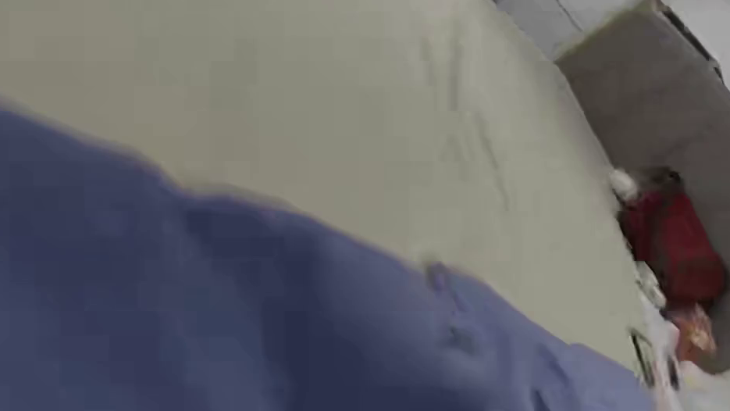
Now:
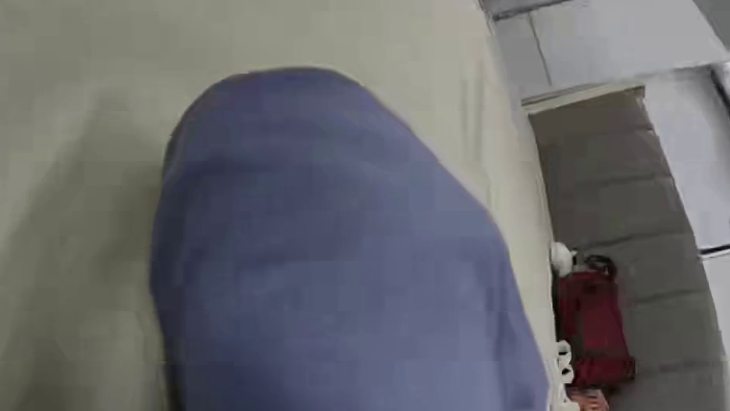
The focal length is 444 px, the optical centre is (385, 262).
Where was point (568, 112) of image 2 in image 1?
[592, 45]
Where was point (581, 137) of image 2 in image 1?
[612, 62]
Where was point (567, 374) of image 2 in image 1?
[658, 298]
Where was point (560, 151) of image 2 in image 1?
[593, 83]
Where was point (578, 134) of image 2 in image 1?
[608, 60]
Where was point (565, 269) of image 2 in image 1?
[629, 193]
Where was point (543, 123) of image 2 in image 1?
[572, 63]
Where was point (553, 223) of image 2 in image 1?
[608, 152]
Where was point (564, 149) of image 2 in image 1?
[596, 80]
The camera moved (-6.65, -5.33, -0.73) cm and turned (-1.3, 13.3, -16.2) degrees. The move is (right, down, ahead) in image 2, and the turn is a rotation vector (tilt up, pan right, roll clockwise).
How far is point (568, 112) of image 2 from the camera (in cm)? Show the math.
Match in image 1: (592, 45)
Lens distortion: too large to triangulate
Depth by eye ~ 117.3 cm
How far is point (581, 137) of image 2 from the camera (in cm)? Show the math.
Match in image 1: (612, 62)
Lens distortion: too large to triangulate
Depth by eye ~ 111.7 cm
